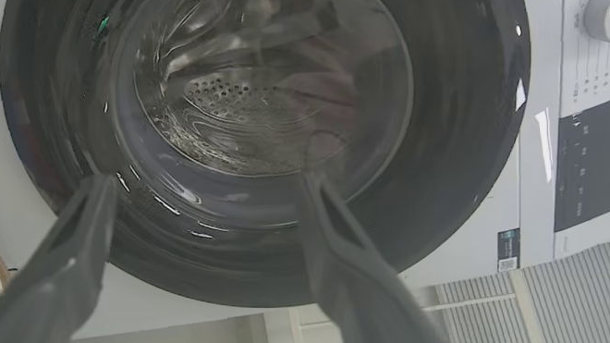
measured distance the door at column 264, row 66 to the point at column 139, row 111 (cm): 15.2
the door at column 264, row 66 range from camera (cm): 47.9
the point at column 139, row 111 observed depth (cm): 49.2
spatial distance the point at column 212, row 114 to the point at column 451, row 21 (cm): 25.9
the point at column 234, row 312 distance from the point at column 536, row 20 (cm): 49.3
